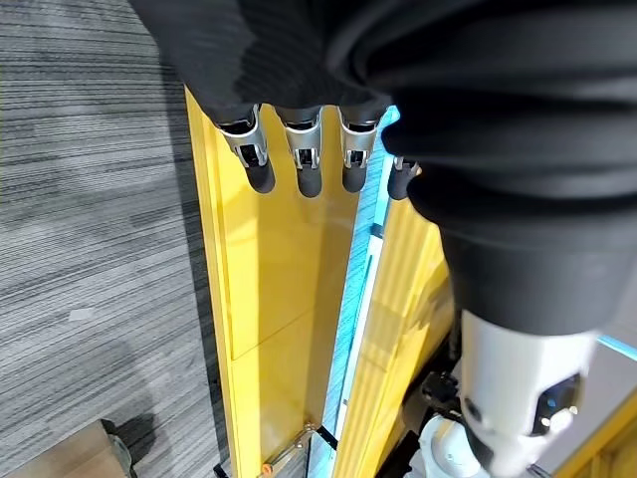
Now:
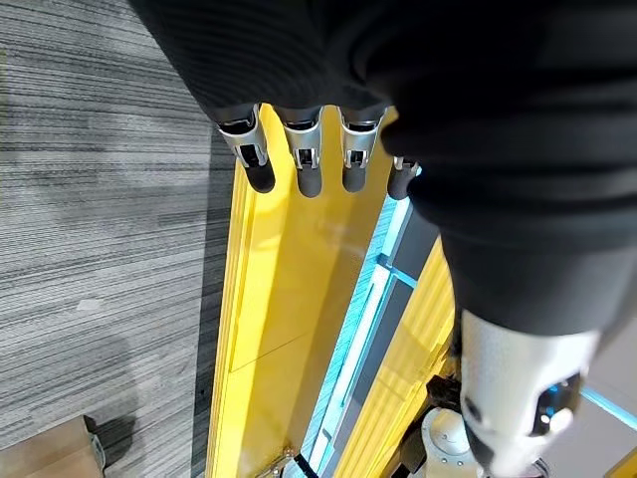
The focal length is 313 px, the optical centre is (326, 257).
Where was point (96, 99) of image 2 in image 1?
[37, 104]
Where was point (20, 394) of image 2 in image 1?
[32, 408]
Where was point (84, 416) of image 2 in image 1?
[101, 420]
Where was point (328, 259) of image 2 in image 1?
[314, 236]
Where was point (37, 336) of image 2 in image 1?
[35, 351]
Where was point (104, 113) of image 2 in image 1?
[49, 118]
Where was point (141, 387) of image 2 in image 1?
[153, 385]
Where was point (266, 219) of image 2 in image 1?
[235, 204]
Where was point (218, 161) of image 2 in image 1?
[182, 151]
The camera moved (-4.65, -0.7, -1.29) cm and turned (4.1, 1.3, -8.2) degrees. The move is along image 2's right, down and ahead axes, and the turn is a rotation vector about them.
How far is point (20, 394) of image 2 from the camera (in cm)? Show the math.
In image 1: (32, 408)
Lens distortion: small
Corrected for the turn = (32, 408) rotated by (-4.1, -1.3, 8.2) degrees = (-13, 393)
Shift in x = -13 - 20 = -33 px
Pixels from centre = -13 - 326 = -339 px
Depth = (focal length * move right - pixels from centre * move ahead) / shift = (313 * (-4.65) - (-339) * (-1.29)) / (-33) = (-1455.45 - 437.31) / (-33) = -1892.76 / (-33) = 57.4 cm
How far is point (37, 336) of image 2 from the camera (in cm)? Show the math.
In image 1: (35, 351)
Lens distortion: small
Corrected for the turn = (35, 351) rotated by (-4.1, -1.3, 8.2) degrees = (3, 333)
Shift in x = 3 - 37 = -34 px
Pixels from centre = 3 - 326 = -323 px
Depth = (focal length * move right - pixels from centre * move ahead) / shift = (313 * (-4.65) - (-323) * (-1.29)) / (-34) = (-1455.45 - 416.67) / (-34) = -1872.12 / (-34) = 55.1 cm
